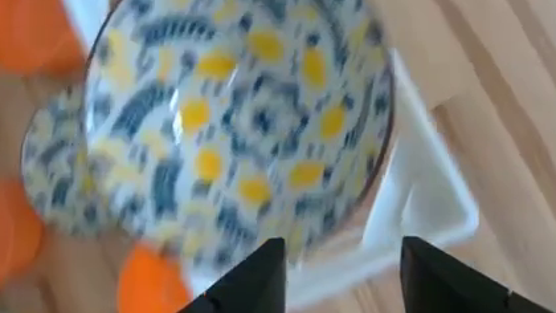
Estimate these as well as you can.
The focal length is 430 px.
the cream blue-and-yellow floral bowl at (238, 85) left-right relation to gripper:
left
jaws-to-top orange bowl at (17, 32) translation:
left: 293 millimeters, then up: 46 millimeters, then forward: 335 millimeters
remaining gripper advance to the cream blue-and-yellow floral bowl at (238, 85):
101 millimeters
